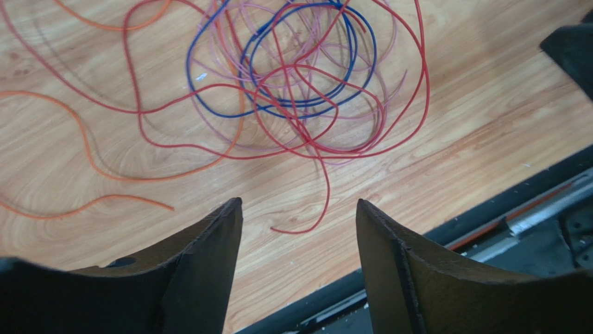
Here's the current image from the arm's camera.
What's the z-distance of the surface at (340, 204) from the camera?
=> about 26.5 centimetres
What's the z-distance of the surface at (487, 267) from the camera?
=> about 7.4 centimetres
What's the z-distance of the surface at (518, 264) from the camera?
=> about 30.2 centimetres
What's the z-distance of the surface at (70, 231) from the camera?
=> about 24.0 centimetres
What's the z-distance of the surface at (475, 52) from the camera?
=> about 24.8 centimetres
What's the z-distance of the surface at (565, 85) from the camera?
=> about 26.5 centimetres
